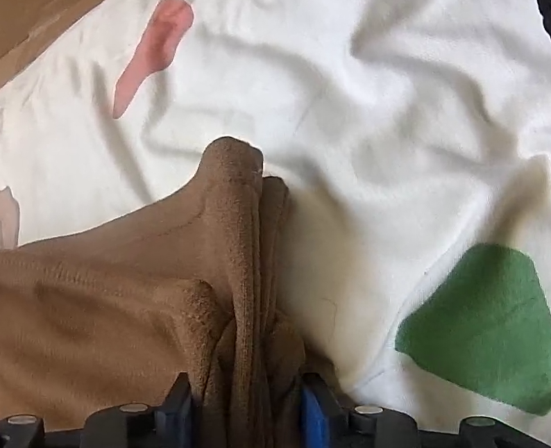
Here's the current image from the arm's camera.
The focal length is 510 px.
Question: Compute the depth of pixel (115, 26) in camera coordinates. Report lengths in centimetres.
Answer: The camera is 32.0 cm from pixel (115, 26).

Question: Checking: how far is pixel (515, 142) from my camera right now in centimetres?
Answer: Pixel (515, 142) sits about 14.6 cm away.

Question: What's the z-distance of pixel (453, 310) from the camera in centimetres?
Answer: I'd estimate 13.1 cm.

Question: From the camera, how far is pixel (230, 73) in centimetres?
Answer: 23.0 cm from the camera.

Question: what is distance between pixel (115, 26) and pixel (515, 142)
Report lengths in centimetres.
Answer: My estimate is 27.5 cm.

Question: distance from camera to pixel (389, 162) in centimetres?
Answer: Estimated at 16.2 cm.

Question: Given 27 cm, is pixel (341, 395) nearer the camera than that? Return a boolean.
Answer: true

